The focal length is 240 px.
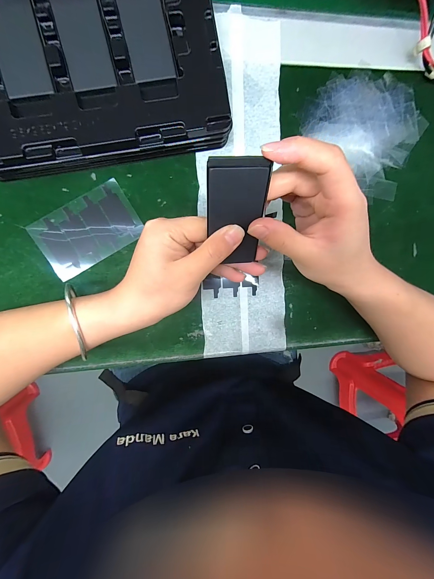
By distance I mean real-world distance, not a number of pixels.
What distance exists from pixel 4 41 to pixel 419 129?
403mm

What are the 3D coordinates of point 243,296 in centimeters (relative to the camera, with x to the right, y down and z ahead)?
(2.9, 0.7, 26.4)

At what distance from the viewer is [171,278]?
16.8 centimetres

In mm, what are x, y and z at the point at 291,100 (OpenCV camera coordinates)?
(77, -194, 248)

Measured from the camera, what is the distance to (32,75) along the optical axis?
0.648 feet

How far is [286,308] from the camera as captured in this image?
272 mm

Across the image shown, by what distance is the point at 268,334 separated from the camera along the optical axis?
0.271 metres

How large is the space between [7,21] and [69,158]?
108 millimetres

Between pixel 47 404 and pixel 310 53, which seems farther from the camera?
pixel 47 404

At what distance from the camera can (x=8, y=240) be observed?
0.227 meters

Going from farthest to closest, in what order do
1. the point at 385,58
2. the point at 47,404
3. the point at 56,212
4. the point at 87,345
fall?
the point at 47,404 → the point at 385,58 → the point at 56,212 → the point at 87,345

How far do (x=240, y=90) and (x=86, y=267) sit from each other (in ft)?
0.769

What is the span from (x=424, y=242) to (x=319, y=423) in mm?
243

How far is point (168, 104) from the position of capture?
20.7 cm

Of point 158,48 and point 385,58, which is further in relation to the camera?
point 385,58

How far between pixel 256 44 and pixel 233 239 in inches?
8.65

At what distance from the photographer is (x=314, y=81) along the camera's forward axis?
249 millimetres

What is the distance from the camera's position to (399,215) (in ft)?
0.916

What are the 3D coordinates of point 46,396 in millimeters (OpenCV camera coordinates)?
(-698, 438, 987)

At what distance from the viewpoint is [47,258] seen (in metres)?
0.233

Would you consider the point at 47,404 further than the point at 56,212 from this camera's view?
Yes

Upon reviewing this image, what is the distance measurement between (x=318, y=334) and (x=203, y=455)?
0.569 feet

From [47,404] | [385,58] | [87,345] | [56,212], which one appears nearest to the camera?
[87,345]
